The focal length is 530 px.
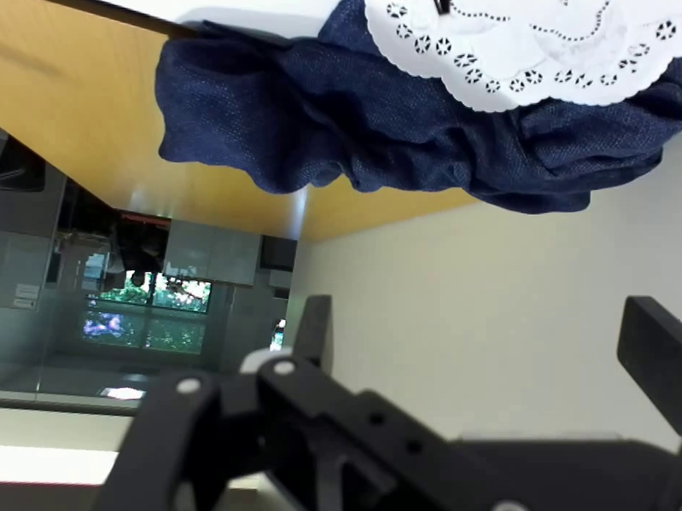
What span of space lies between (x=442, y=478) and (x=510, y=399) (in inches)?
35.08

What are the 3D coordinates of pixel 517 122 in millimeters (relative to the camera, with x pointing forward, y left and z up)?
(499, -168, 127)

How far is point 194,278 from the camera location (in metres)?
5.22

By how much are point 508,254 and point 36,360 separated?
5173 mm

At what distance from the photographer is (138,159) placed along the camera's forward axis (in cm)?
123.1

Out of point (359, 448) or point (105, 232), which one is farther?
point (105, 232)

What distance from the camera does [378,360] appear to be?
1.56 meters

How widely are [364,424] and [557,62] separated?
0.36m

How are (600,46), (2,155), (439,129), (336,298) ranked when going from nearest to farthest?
(600,46) → (439,129) → (2,155) → (336,298)

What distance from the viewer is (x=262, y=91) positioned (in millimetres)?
495

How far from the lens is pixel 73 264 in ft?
16.55

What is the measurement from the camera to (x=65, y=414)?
489.1 cm

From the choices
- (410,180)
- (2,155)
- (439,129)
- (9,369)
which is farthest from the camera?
(9,369)

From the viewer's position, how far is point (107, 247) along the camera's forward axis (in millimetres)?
5102

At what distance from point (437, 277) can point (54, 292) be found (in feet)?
15.53

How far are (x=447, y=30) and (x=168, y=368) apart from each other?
17.731 feet

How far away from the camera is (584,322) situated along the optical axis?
0.73 metres

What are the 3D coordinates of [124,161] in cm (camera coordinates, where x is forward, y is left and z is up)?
(128.1, 50.4, 22.1)

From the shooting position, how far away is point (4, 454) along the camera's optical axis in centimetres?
426.6

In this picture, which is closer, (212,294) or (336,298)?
(336,298)

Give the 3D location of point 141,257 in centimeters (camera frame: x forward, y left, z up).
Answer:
(518.1, 187.7, -2.1)

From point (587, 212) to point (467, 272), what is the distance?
354mm

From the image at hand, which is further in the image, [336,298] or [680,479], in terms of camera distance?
[336,298]
